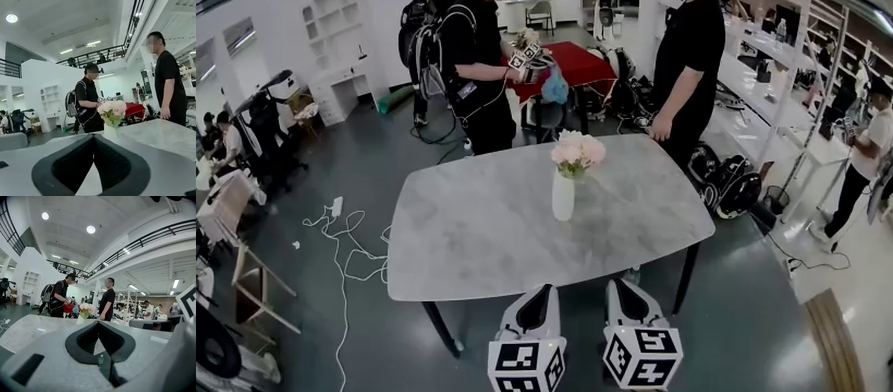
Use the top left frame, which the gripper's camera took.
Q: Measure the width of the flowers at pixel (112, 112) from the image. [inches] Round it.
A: approximately 5 inches
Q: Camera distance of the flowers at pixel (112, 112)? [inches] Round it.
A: approximately 19 inches
